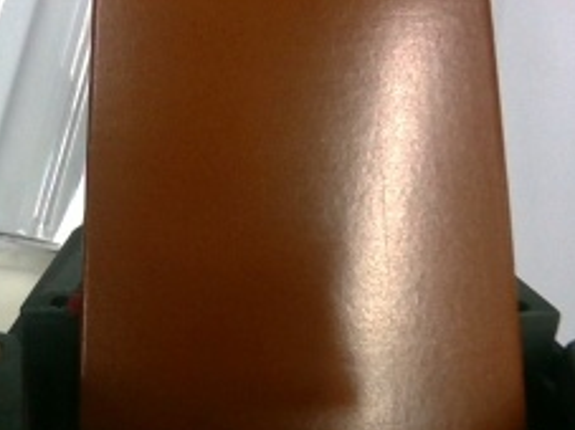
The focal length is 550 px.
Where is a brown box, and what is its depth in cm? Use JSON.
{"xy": [297, 228], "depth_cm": 7.2}
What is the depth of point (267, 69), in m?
0.07
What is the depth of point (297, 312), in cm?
7.0
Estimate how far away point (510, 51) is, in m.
0.24
